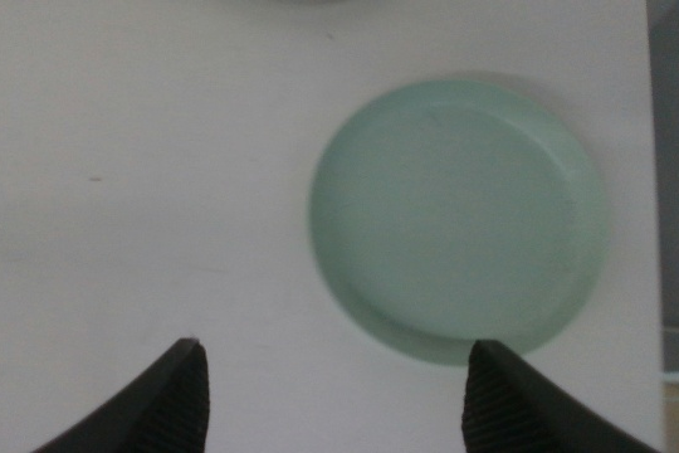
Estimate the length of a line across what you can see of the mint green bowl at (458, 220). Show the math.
True size ≈ 19.0 cm
Opposite edges: (313, 248), (602, 192)
Size in the image = sqrt((602 - 313)^2 + (248 - 192)^2) = 294 px
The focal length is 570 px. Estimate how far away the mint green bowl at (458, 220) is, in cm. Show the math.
Depth = focal length * true size / size in the image = 570 * 19.0 / 294 = 36.8 cm
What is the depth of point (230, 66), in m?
0.398
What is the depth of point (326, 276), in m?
0.356
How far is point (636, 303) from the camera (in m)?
0.365
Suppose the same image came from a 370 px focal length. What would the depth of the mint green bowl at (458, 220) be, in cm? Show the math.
Depth = focal length * true size / size in the image = 370 * 19.0 / 294 = 23.9 cm
